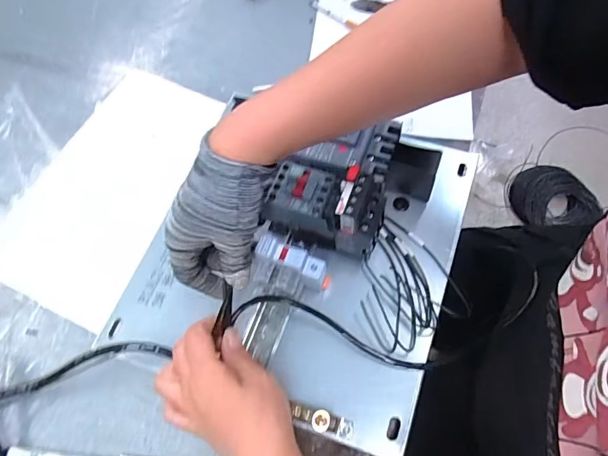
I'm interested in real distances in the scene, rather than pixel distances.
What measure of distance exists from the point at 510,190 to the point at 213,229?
101.9 centimetres

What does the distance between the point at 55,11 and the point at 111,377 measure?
530 millimetres

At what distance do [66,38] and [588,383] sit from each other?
0.715 metres

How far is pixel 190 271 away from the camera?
35.9 centimetres

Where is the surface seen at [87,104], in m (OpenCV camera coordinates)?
(-0.268, -0.156, 0.574)

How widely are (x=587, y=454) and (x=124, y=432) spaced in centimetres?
37.9

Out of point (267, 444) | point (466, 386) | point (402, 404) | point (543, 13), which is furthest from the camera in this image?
point (466, 386)

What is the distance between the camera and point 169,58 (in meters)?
0.588

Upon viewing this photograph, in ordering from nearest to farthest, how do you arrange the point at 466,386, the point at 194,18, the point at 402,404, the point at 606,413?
1. the point at 606,413
2. the point at 402,404
3. the point at 466,386
4. the point at 194,18

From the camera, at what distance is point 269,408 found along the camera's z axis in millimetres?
324

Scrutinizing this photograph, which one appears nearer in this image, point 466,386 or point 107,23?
point 466,386

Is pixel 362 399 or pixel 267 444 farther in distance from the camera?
pixel 362 399

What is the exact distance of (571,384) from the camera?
0.869 feet

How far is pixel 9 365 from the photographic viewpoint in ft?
1.505

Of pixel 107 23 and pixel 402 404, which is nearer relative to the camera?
pixel 402 404

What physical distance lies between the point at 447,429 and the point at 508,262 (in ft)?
0.627

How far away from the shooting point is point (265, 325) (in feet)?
1.364

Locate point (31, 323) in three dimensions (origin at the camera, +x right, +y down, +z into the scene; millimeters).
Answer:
(-271, 98, 464)

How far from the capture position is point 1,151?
47.2 centimetres

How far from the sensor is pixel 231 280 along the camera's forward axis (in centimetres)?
36.3

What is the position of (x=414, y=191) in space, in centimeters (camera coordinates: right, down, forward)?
(12.0, -3.9, 44.2)

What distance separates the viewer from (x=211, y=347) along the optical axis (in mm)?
355

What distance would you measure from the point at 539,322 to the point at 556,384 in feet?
0.317
